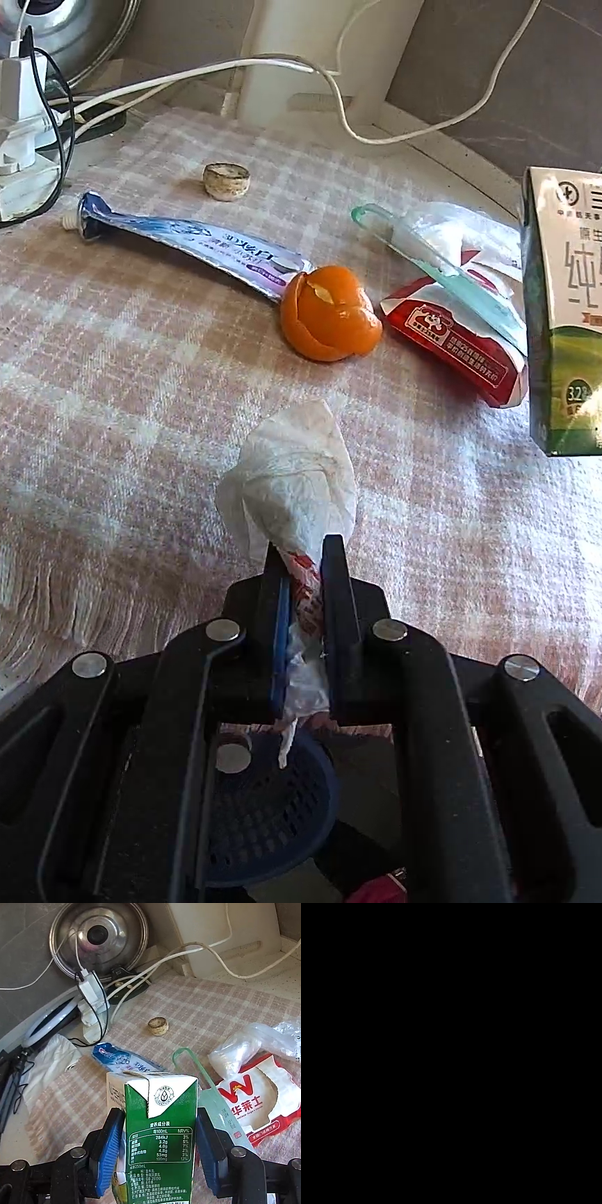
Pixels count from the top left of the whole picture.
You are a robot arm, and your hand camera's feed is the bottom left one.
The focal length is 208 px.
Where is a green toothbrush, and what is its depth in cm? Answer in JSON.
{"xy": [196, 1068], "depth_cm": 29.3}
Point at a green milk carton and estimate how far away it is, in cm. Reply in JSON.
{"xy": [159, 1146], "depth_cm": 10.4}
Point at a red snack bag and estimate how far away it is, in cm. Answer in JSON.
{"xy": [263, 1102], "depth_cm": 19.6}
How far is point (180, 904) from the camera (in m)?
0.33
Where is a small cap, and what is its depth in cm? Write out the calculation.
Pixel: (158, 1026)
Edge pixels: (147, 1026), (168, 1026)
Apparent size = 168 - 147 = 21 px
Actual size ≈ 3.6 cm
Distance from the camera = focal length * actual size / apparent size = 208 * 3.6 / 21 = 35.7 cm
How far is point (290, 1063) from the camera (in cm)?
23.9
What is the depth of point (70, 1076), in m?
0.38
